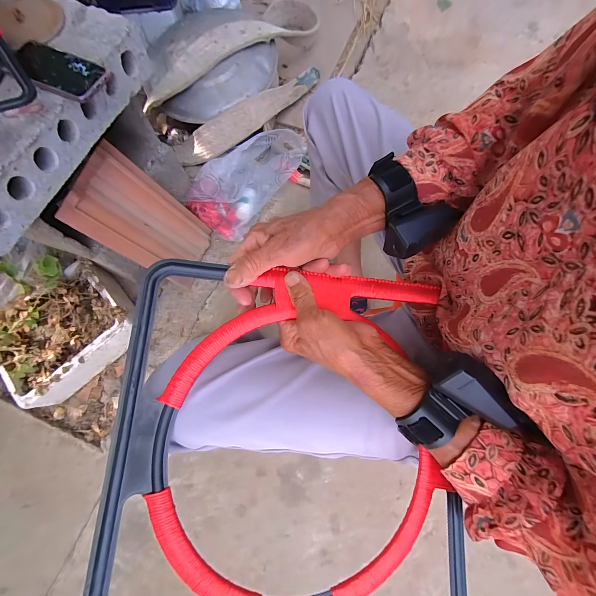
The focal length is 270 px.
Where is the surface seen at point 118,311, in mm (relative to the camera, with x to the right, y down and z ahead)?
(-446, 34, 671)

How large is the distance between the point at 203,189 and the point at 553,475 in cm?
85.6

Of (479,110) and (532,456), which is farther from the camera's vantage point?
(479,110)

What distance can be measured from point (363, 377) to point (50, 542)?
895 millimetres

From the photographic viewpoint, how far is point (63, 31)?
488mm

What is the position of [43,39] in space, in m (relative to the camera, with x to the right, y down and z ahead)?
(-0.449, -0.457, 0.477)

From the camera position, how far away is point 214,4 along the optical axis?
3.421 ft

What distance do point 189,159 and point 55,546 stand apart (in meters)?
1.135

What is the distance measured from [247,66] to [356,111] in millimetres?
676

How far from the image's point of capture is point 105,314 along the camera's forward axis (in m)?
0.689

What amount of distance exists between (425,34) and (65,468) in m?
1.921

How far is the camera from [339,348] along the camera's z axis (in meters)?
0.232

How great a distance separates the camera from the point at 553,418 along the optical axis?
6.79 inches

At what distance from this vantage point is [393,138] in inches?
18.15

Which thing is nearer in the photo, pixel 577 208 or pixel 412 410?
pixel 577 208

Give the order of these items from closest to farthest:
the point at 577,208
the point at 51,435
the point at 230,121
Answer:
1. the point at 577,208
2. the point at 51,435
3. the point at 230,121

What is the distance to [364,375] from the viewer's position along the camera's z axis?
233 mm

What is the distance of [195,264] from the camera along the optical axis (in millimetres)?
263

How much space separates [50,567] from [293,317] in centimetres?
87.7

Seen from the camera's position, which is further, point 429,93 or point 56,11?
point 429,93

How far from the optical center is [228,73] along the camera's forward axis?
0.869 metres

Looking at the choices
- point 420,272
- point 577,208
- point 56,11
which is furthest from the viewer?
point 56,11

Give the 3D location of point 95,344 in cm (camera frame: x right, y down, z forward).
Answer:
(-49.0, 11.2, 65.3)
